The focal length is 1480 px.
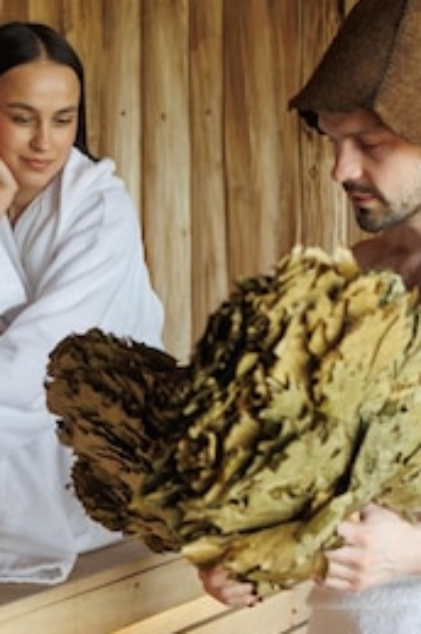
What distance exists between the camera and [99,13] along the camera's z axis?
4.45 meters

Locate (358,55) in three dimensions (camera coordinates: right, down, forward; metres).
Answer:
(0.18, -0.32, 1.87)

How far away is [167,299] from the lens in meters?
4.39

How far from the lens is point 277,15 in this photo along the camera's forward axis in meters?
4.14

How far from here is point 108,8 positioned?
4.44 m

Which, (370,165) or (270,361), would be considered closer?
(270,361)

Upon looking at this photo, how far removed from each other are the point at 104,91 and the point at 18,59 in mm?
1650

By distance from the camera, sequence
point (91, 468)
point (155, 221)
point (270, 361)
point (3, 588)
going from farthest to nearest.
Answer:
point (155, 221)
point (3, 588)
point (91, 468)
point (270, 361)

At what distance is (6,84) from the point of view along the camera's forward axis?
2802mm

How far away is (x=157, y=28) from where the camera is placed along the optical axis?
4379 mm

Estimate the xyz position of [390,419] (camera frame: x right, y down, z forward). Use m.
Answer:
(0.19, 0.11, 1.56)

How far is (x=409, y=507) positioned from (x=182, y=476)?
279 mm

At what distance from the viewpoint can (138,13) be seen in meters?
4.42

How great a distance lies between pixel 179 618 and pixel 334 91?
4.19 feet

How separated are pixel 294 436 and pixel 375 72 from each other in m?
0.55

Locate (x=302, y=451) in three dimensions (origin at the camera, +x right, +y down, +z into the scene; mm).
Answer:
(94, 138, 1520)

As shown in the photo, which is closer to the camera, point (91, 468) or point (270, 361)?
point (270, 361)

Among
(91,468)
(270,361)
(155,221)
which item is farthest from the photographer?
(155,221)

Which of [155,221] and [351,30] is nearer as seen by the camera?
[351,30]

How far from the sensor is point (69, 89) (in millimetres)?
2828

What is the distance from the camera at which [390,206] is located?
77.9 inches

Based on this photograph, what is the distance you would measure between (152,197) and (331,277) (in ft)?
9.20

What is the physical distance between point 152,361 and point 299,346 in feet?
1.14
